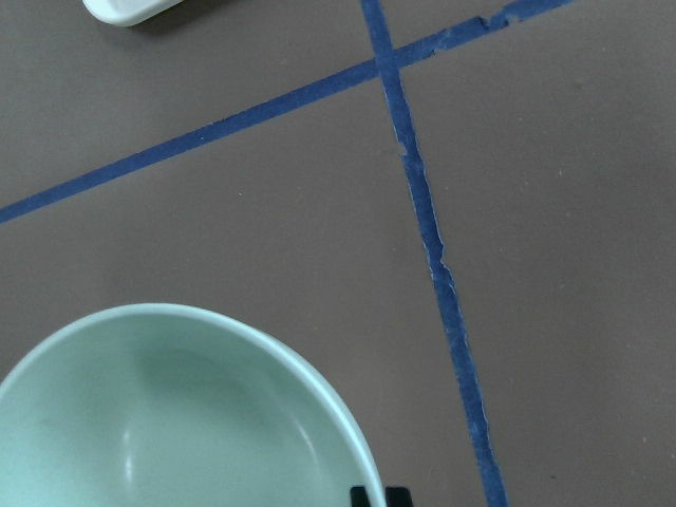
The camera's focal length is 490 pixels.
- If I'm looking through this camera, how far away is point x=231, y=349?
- Somewhere near 191 mm.
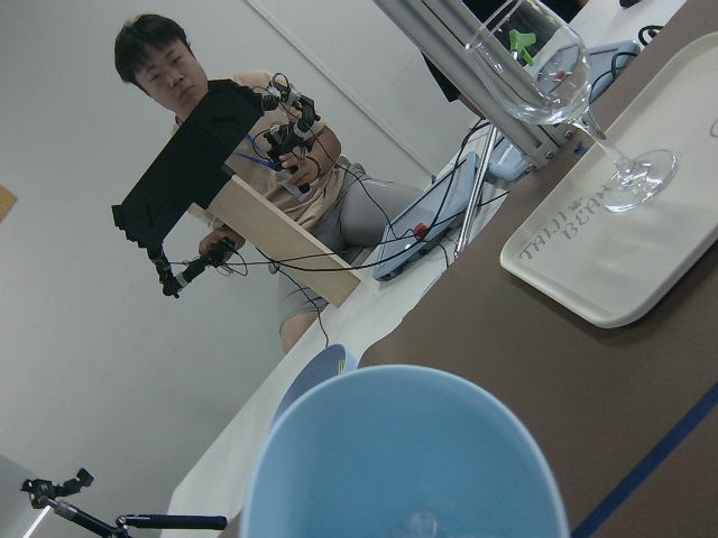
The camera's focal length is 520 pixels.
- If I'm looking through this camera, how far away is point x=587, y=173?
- Somewhere near 543 mm.
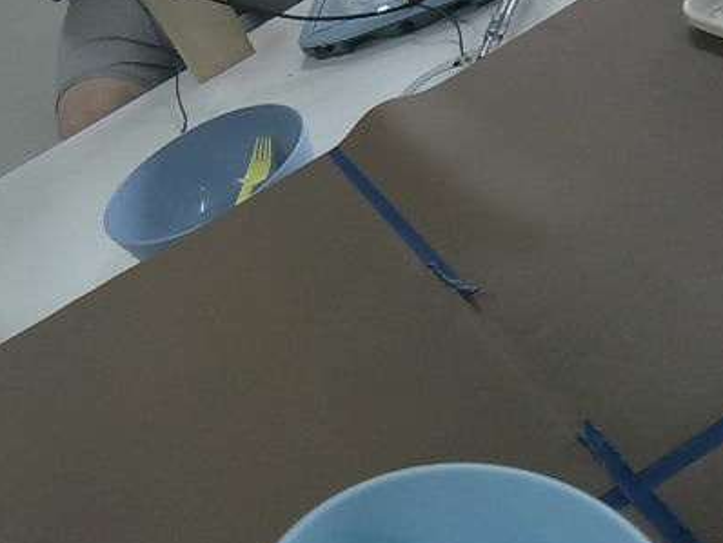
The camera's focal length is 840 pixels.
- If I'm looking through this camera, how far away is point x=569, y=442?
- Somewhere near 349 mm.
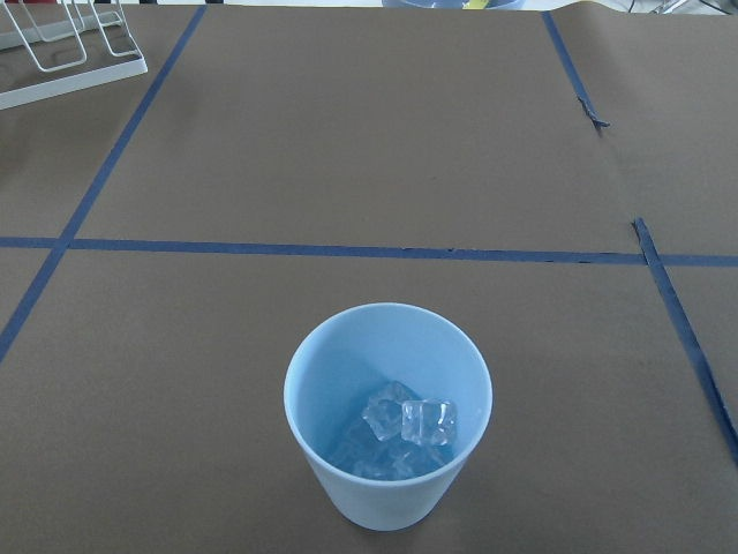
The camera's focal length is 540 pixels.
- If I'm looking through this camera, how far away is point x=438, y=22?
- Somewhere near 603 mm.
